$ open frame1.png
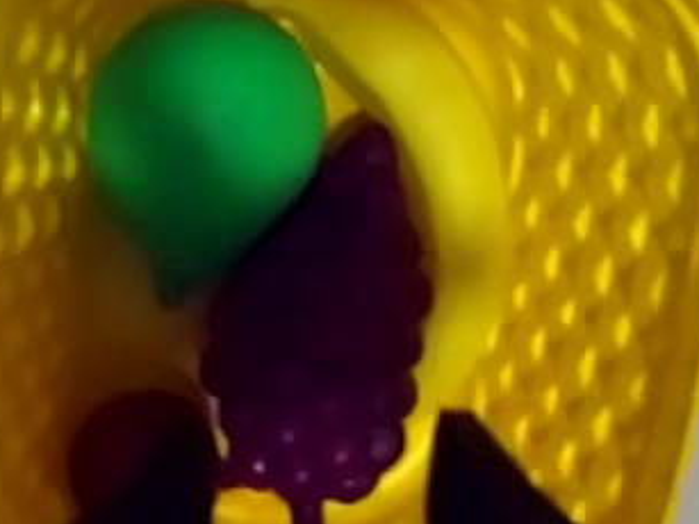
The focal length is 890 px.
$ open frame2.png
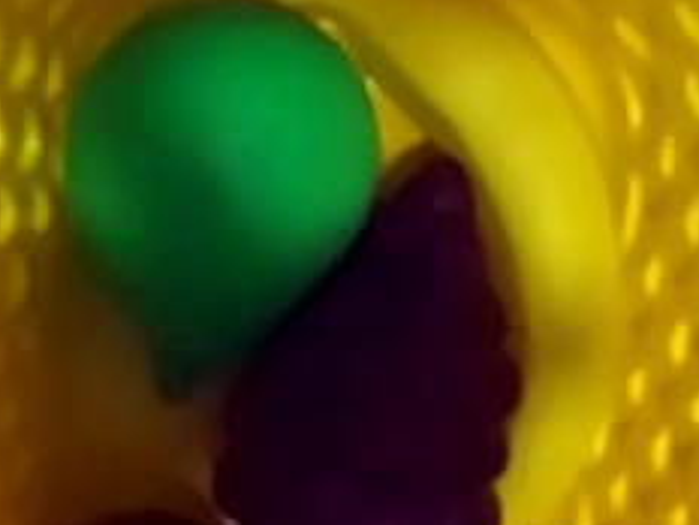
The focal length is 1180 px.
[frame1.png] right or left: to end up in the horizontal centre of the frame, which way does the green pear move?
right

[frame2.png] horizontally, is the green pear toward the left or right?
left

